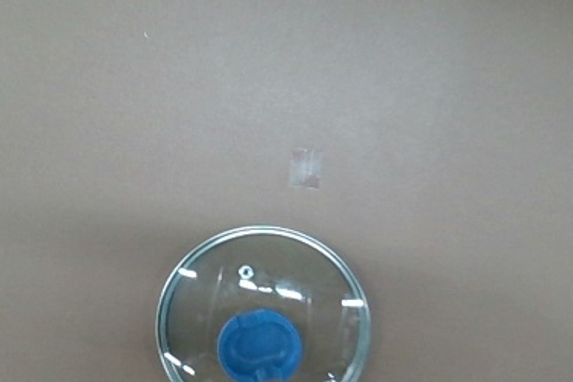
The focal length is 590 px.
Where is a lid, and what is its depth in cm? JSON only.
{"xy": [263, 314], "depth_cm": 43.0}
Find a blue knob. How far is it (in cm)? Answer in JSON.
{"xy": [260, 344], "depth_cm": 43.6}
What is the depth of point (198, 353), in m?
0.483
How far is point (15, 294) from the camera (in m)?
0.485
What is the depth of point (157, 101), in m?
0.457
